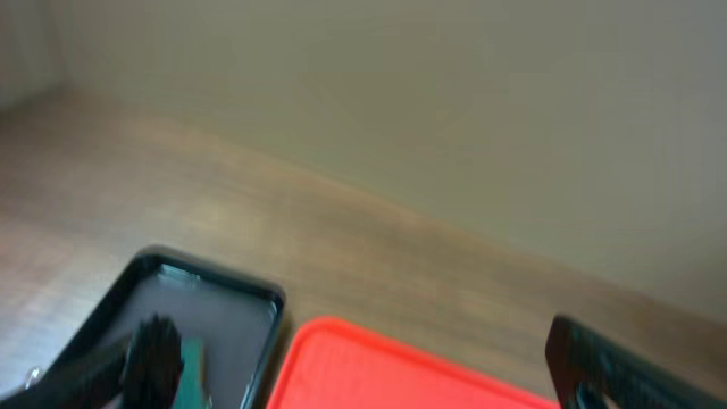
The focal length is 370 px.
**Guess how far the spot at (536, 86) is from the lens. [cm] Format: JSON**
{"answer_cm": 50.4}

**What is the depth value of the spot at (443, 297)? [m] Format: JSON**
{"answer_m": 0.579}

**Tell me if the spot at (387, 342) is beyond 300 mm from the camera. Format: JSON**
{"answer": true}

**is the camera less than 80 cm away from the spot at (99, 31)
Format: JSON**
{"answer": true}

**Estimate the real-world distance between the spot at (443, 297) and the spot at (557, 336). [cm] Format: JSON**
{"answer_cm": 50.8}

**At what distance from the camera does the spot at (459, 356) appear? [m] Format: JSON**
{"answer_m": 0.516}

